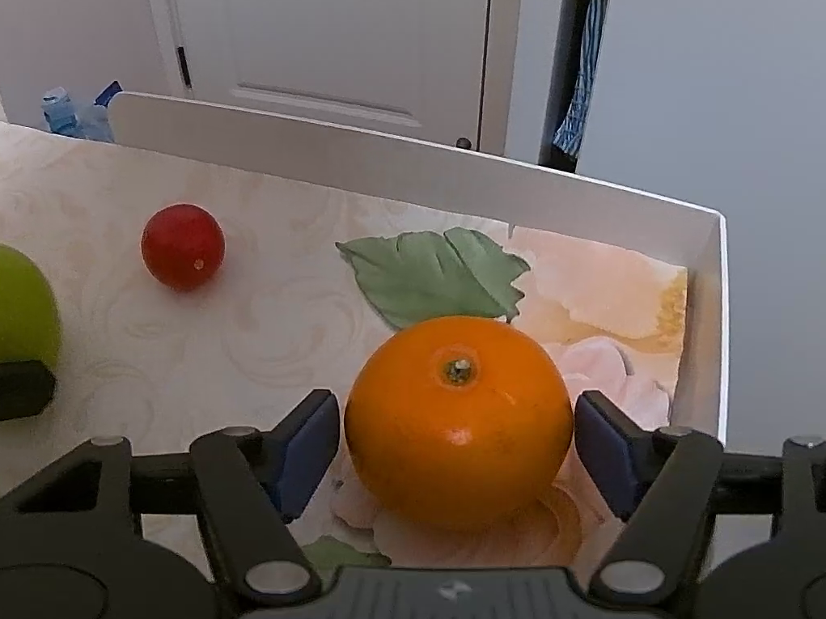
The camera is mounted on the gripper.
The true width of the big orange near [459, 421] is 49 millimetres.
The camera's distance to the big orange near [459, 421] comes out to 117 millimetres.
